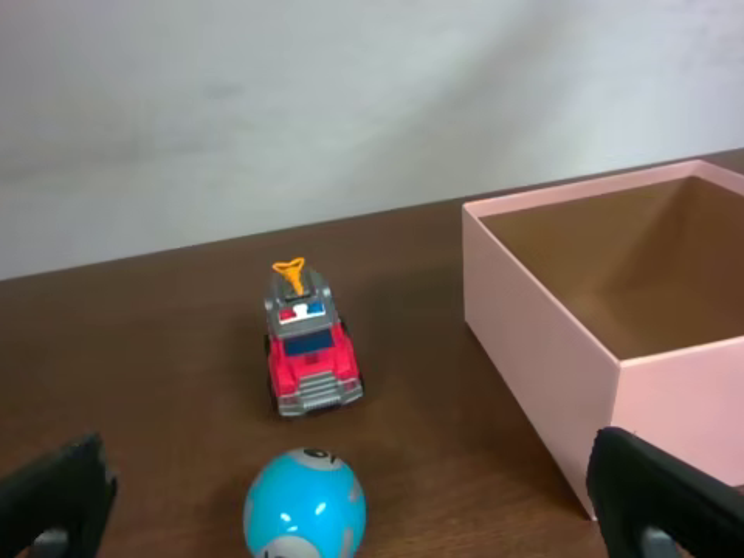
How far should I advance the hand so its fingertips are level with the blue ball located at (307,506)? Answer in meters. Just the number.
0.088
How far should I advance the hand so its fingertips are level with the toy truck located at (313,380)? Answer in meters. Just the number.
0.194
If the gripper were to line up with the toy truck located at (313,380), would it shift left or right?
left
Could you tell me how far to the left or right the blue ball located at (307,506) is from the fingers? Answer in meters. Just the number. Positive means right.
-0.020
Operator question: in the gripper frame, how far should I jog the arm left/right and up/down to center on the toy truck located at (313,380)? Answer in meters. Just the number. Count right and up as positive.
[-0.026, -0.130]
